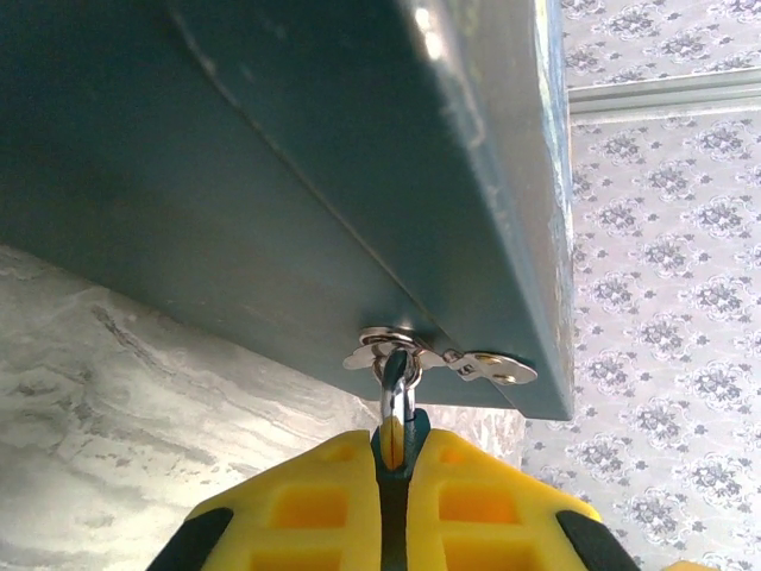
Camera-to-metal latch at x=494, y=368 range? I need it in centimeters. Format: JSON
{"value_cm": 9.4}
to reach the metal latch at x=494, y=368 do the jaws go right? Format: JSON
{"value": true}
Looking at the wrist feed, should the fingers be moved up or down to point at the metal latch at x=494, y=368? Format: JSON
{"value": "up"}
